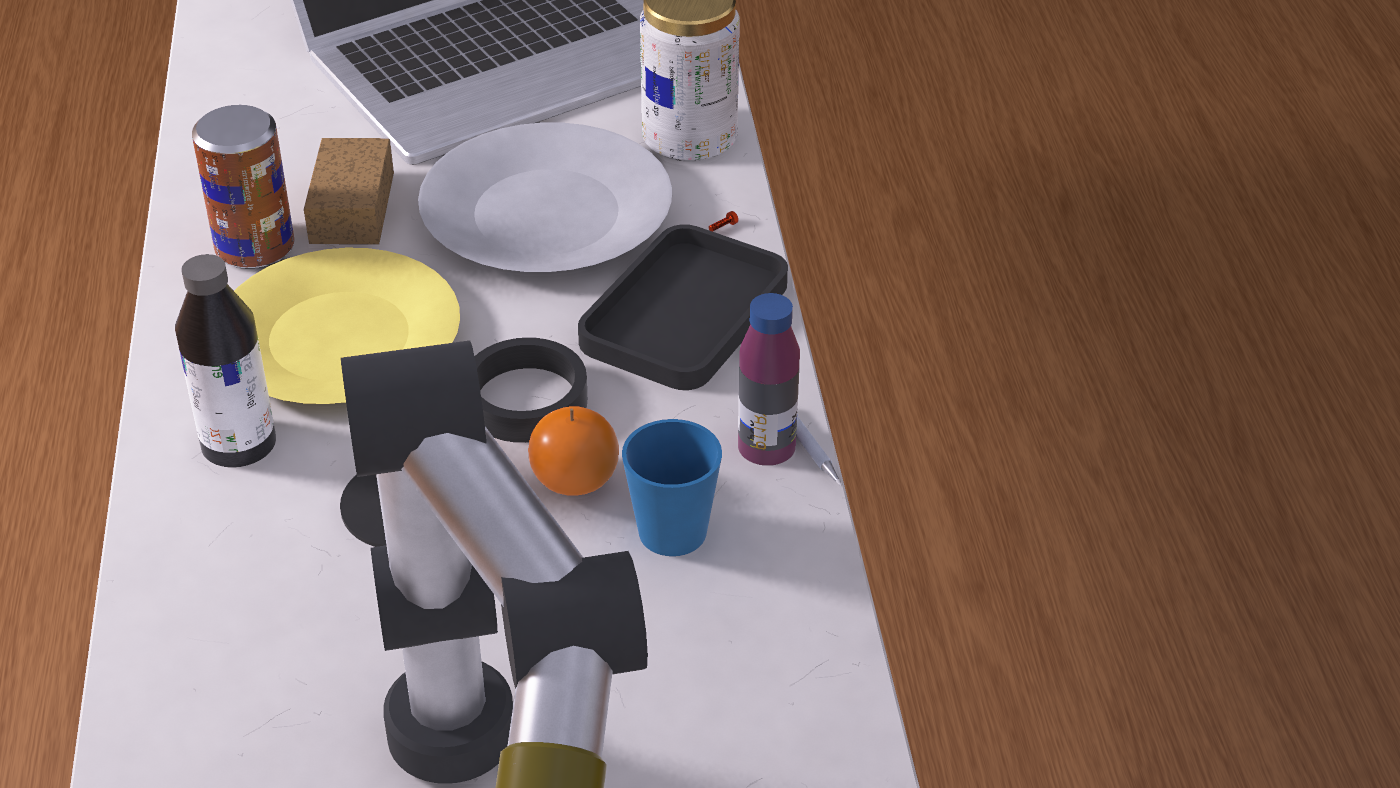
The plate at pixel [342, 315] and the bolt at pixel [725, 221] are 0.33 metres apart.
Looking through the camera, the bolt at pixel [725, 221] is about 1.71 metres away.
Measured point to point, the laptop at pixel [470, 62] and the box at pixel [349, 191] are 0.25 metres apart.
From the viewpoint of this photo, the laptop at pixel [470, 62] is 1.89 metres away.
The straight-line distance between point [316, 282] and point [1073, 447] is 1.26 metres.
